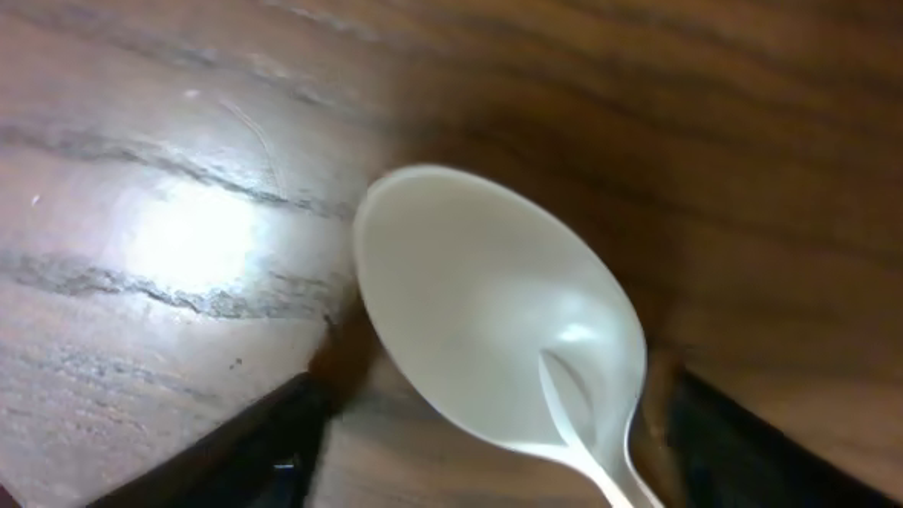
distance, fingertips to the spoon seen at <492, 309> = 0.026 meters
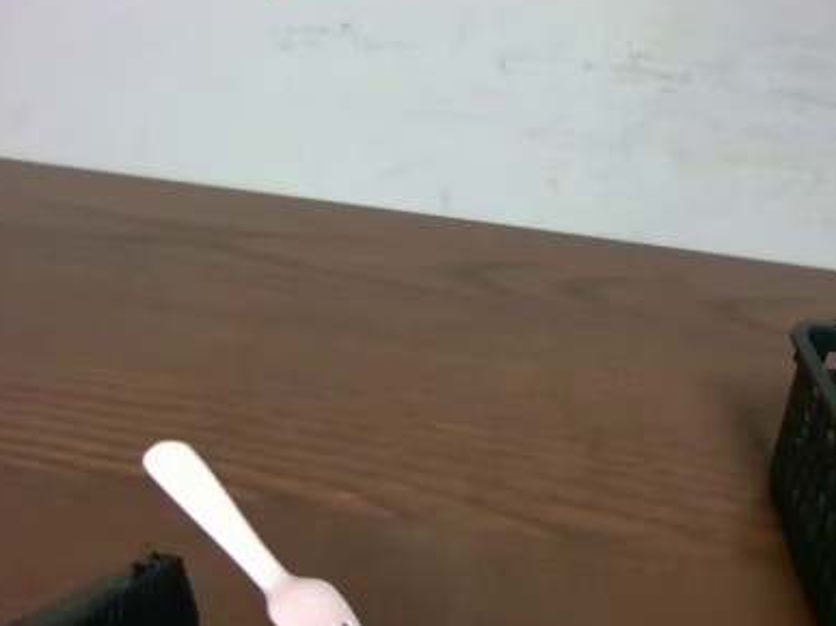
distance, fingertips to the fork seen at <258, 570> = 0.221 meters
